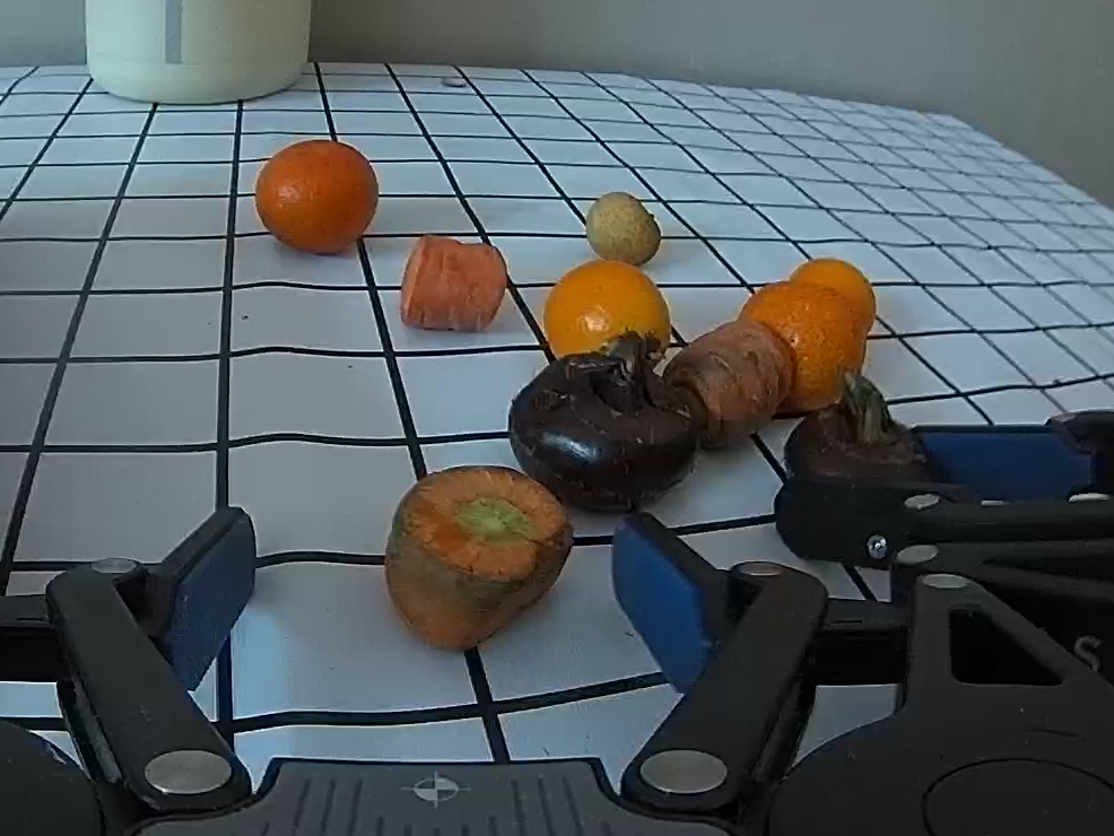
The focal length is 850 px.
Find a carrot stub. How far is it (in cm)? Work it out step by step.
Location: (478, 541)
Edges: (394, 606), (544, 489)
Size in pixels = √((544 - 394)² + (606 - 489)²) = 190 px
Physical size ≈ 3.7 cm
Depth = focal length · physical size / size in pixels = 850 · 3.7 / 190 = 16.6 cm
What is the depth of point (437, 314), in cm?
25.0
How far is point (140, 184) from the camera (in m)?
0.345
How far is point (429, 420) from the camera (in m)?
0.222
